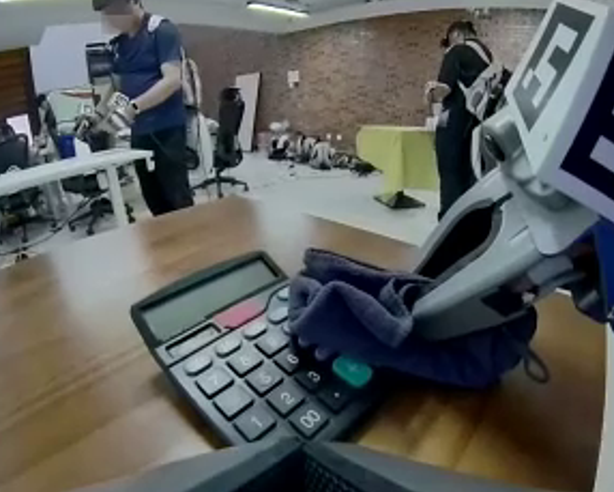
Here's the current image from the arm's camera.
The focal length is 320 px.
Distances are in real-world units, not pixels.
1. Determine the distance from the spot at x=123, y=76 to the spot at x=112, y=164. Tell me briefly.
roughly 0.53 m
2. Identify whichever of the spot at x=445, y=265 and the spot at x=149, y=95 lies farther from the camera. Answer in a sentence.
The spot at x=149, y=95 is more distant.
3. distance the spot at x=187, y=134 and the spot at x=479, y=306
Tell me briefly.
Just about 1.83 m.
